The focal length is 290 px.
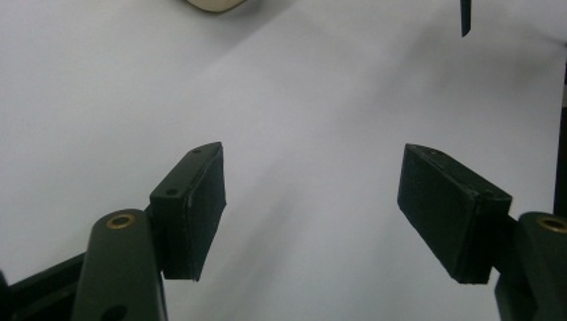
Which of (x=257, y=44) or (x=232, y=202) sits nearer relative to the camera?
(x=232, y=202)

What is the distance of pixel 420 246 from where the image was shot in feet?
0.550

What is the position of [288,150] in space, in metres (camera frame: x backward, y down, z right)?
(-0.186, -0.007, 0.003)

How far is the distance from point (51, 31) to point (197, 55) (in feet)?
0.335

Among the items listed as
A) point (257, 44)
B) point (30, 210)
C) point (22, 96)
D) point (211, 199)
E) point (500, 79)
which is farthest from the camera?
point (500, 79)

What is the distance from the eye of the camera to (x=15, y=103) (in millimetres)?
172

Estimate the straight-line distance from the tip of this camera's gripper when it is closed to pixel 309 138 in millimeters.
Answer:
84

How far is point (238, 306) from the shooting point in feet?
0.451

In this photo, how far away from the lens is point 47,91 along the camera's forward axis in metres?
0.179

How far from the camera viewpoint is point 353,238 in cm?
16.4

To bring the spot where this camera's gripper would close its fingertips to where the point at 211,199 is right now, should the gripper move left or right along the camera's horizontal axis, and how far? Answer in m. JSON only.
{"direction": "left", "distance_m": 0.032}

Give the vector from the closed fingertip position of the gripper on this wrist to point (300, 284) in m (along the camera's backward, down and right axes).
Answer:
(-0.036, 0.061, -0.001)

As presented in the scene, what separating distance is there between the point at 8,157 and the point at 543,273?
0.725 ft

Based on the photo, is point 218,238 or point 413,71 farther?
point 413,71

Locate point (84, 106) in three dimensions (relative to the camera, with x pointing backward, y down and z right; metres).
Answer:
(-0.178, -0.034, -0.123)

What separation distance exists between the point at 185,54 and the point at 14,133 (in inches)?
4.47

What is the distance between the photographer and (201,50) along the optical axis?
0.218 metres

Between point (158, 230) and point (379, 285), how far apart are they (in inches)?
4.91

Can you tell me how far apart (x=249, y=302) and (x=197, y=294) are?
0.99 inches

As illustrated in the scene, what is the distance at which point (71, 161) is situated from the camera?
0.524 ft

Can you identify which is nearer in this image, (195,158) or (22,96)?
(195,158)

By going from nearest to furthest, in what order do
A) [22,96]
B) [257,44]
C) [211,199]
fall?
[211,199], [22,96], [257,44]

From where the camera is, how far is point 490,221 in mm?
65

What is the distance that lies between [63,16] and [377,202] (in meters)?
0.259

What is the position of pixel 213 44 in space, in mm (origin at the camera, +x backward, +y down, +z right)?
(-223, -89, -54)

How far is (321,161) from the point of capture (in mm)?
186

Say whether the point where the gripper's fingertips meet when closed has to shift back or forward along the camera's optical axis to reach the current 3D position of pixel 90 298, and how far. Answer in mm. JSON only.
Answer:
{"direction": "back", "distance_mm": 63}
